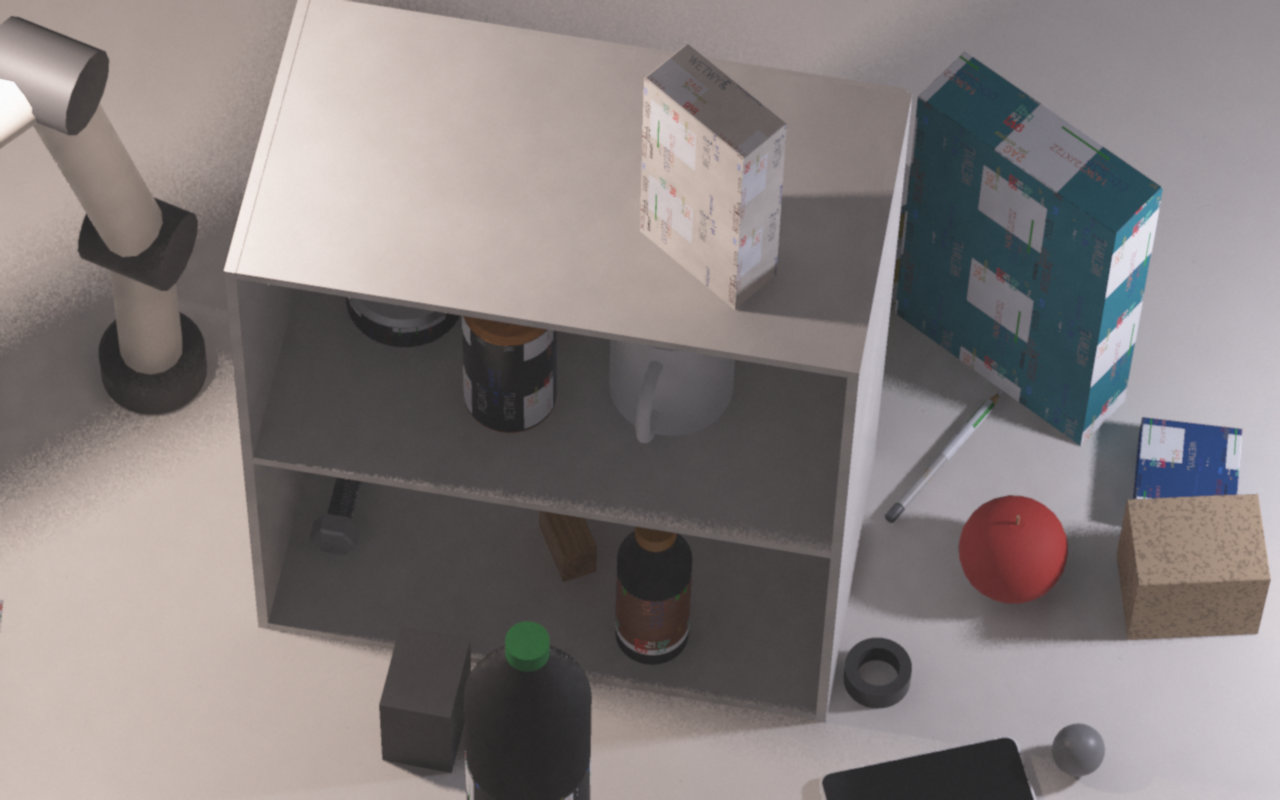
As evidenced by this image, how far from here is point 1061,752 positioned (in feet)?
12.20

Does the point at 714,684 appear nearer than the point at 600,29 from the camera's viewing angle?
Yes

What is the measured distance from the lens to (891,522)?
3.85m

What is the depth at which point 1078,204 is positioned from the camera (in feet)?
12.02

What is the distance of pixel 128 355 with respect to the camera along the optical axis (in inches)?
152.14

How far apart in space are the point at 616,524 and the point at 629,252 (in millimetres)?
474

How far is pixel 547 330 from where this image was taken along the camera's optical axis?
3.52 meters

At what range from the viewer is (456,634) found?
3.79 m

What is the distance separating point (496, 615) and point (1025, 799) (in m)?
0.42

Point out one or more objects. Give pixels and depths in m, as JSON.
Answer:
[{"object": "ball", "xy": [1078, 749], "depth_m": 3.713}, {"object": "can", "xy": [508, 373], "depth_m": 3.537}]

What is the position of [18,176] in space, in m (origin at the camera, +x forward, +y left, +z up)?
(4.013, 0.489, 0.176)

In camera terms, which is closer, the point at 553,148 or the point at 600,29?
the point at 553,148

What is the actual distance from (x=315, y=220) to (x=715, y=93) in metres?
0.32

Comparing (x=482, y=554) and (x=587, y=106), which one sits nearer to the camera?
(x=587, y=106)

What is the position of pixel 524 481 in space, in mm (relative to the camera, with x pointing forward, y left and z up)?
(3587, 81, -57)

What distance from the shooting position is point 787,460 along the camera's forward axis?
11.808 ft

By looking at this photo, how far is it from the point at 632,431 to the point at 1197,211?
0.62m

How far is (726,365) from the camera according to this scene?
3569 millimetres
